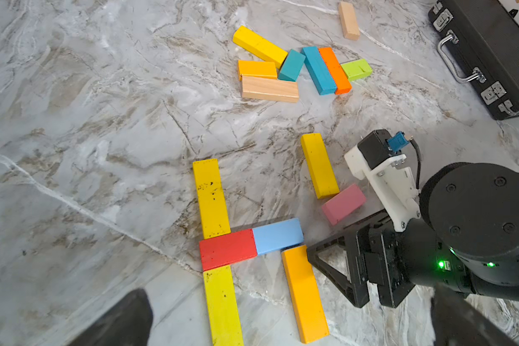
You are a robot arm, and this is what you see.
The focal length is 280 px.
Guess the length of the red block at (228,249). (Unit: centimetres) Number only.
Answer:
5.9
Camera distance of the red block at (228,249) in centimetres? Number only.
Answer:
31.4
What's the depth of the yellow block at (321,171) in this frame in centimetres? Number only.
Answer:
39.5
